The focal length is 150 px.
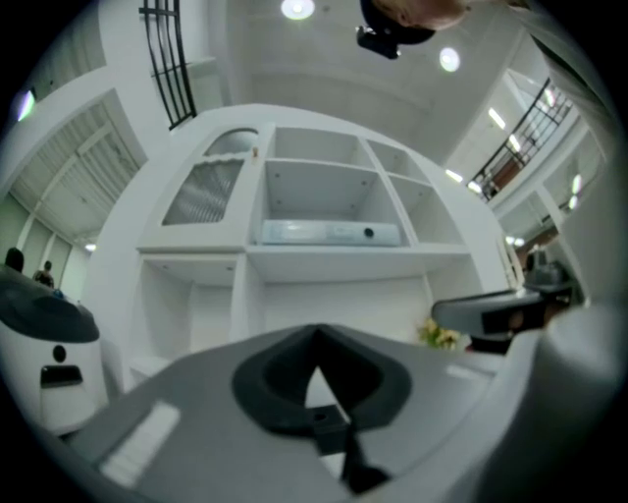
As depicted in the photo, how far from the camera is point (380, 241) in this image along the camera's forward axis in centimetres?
31.8

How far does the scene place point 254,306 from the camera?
1.021ft

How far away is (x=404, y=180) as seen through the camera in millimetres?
488

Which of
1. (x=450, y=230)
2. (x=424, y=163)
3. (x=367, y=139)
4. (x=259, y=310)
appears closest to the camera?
(x=259, y=310)

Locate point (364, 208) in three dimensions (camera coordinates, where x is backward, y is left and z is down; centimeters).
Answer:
(-58.2, -20.0, -17.7)

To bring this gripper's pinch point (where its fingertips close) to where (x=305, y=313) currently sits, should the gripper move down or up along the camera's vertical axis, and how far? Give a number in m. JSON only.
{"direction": "down", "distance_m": 0.148}

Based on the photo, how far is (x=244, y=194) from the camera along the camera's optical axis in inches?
12.27

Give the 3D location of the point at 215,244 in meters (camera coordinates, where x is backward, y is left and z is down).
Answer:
(-0.250, 0.192, -0.014)

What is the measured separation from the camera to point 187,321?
367 mm

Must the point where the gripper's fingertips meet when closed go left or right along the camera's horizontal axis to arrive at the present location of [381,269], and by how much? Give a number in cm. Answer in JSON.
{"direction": "right", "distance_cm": 19.0}

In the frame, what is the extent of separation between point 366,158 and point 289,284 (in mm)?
577

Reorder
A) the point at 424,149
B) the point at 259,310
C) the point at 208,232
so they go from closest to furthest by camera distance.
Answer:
the point at 208,232
the point at 259,310
the point at 424,149

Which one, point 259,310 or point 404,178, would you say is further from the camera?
point 404,178

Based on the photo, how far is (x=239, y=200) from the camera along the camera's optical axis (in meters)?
0.301

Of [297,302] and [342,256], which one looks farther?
[297,302]

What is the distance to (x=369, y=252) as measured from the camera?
30.6 cm

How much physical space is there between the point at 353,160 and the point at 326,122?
1.086 meters

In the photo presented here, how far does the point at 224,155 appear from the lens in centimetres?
37.3

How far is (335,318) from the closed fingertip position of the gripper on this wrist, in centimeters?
39.3

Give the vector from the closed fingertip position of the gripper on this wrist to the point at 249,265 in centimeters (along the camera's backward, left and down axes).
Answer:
(-17.6, 14.3, -2.5)

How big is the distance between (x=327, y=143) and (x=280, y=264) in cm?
64.5

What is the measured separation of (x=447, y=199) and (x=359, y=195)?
1032 mm

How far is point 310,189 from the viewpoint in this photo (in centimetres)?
51.9

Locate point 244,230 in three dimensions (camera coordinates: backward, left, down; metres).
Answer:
(-0.272, 0.140, -0.042)

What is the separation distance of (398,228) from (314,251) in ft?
0.856

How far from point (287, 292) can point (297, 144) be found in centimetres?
66.7

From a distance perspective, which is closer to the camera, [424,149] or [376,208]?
[376,208]
